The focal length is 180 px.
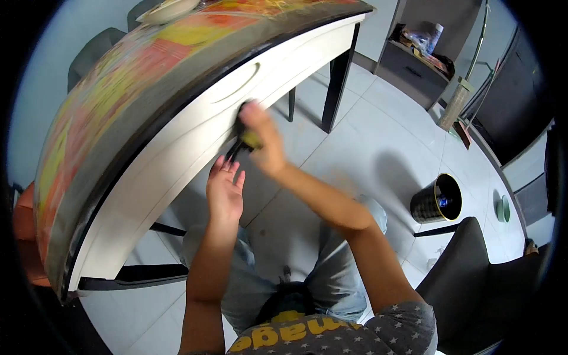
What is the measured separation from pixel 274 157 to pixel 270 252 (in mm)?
620

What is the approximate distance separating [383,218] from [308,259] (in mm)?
523

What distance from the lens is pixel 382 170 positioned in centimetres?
95.4

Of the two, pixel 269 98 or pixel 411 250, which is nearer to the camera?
pixel 269 98

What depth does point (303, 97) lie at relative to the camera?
1.232 meters

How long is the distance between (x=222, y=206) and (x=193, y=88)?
7.78 inches

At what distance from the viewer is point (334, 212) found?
12.72 inches

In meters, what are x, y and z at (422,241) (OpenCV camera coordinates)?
(0.795, 0.401, 0.753)

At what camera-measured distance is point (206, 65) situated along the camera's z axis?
0.164 meters

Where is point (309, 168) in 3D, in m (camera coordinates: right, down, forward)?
(0.145, -0.016, 0.991)

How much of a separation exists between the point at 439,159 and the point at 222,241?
1472 millimetres

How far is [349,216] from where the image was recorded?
0.315 metres

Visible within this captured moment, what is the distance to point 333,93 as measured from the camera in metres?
0.781

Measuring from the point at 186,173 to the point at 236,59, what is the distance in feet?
0.686

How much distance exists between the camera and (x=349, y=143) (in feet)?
3.331

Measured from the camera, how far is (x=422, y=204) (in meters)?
0.757

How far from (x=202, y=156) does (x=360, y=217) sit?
309 millimetres

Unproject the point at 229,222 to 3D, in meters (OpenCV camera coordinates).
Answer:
(-0.095, 0.090, 0.298)

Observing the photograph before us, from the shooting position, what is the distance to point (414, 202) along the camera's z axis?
2.719ft
